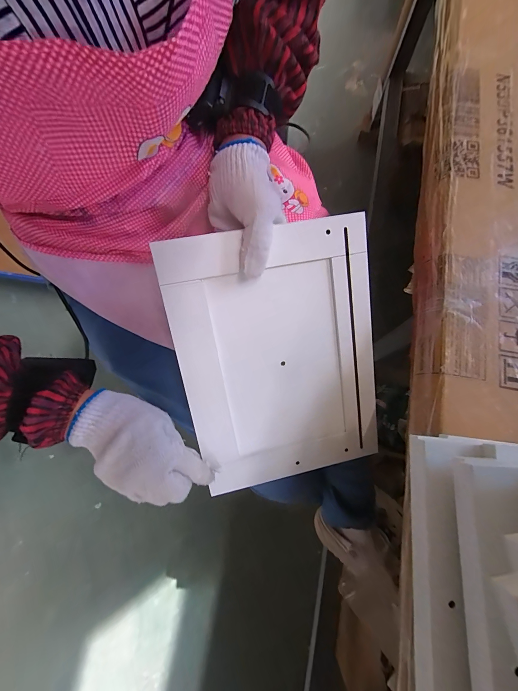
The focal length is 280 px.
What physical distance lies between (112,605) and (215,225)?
3.833ft

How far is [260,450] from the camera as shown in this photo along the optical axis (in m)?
0.335

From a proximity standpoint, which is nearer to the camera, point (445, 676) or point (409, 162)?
point (445, 676)

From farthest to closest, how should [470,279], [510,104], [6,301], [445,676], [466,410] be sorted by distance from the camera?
[6,301]
[510,104]
[470,279]
[466,410]
[445,676]

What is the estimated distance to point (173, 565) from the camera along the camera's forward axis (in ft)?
3.004

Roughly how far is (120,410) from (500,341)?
0.384 metres

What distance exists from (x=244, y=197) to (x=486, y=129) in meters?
0.305

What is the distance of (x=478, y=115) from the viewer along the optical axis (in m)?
0.330

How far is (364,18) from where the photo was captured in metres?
1.365

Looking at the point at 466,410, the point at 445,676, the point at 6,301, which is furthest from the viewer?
the point at 6,301

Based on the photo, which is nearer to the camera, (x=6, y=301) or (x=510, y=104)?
(x=510, y=104)

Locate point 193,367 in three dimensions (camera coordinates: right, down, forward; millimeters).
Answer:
(-69, 23, 298)

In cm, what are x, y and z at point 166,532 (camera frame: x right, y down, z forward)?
(-30.8, 62.2, 94.5)

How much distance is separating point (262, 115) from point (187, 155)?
81 millimetres

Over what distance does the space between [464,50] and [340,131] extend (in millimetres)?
1058

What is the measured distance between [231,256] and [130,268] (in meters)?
0.119

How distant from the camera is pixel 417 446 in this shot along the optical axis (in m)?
0.236

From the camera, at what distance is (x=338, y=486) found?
0.503 m

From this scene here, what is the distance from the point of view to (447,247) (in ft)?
0.991

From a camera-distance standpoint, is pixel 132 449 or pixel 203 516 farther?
pixel 203 516

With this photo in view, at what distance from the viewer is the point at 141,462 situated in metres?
0.264

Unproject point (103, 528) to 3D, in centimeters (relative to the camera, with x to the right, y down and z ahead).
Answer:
(-52.0, 61.1, 94.8)

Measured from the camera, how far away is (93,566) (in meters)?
0.920
